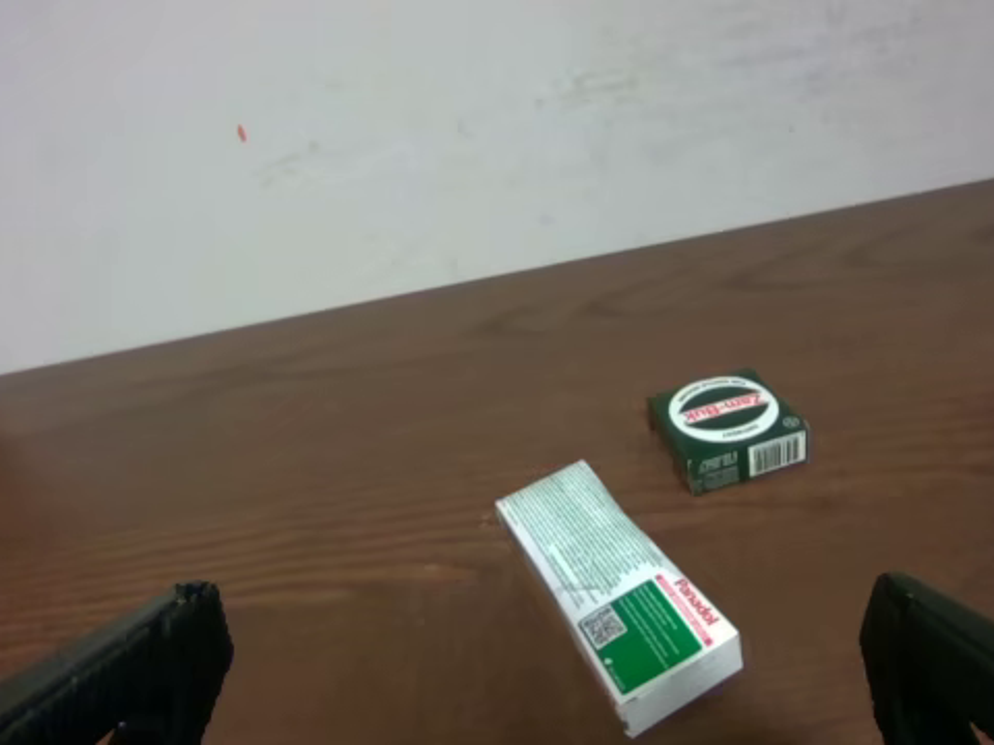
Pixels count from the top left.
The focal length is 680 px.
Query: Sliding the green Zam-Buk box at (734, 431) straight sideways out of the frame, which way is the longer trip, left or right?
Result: left
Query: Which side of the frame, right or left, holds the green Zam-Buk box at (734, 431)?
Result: right
